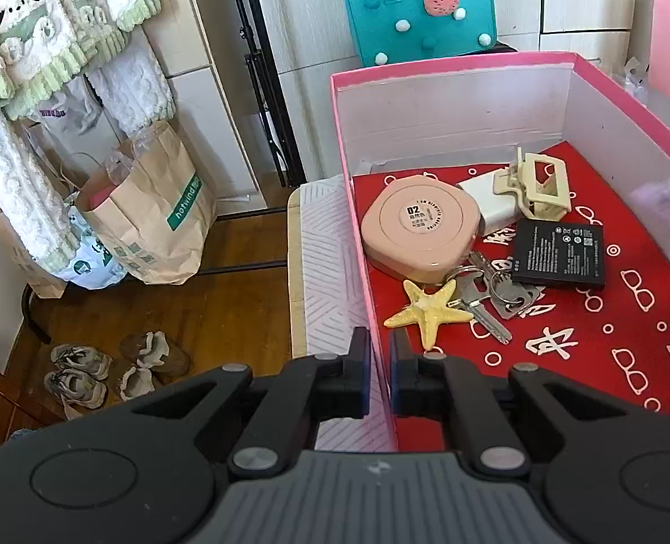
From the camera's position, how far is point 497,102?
300 mm

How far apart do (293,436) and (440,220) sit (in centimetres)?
22.3

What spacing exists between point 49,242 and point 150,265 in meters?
0.322

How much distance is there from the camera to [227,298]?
1.183m

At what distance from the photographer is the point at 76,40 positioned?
1.926 feet

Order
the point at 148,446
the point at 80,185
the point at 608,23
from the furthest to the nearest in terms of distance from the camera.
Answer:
the point at 80,185 → the point at 608,23 → the point at 148,446

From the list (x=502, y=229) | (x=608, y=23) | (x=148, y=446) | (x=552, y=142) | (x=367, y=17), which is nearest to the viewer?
(x=148, y=446)

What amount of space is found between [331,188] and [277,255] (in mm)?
898

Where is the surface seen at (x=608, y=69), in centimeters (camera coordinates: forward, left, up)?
(97.8, -83.0, 61.4)

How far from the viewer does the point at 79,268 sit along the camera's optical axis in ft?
3.286

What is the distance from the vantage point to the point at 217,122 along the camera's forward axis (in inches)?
44.27

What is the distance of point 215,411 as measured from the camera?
7.5cm

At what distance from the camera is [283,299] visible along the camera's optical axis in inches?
44.75

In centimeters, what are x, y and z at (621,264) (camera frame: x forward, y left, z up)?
(23.1, -18.7, 0.2)

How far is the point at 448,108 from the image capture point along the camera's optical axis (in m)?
0.304

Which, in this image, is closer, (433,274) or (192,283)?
(433,274)

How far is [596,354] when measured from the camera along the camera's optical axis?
0.668 ft

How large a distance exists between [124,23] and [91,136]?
0.486m

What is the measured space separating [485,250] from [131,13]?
0.872 metres

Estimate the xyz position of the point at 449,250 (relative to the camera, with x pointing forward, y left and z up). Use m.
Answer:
(0.257, -0.072, 0.013)

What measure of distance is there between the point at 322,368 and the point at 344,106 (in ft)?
0.823

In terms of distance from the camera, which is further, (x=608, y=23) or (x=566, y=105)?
(x=608, y=23)

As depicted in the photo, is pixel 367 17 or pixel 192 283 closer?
pixel 367 17
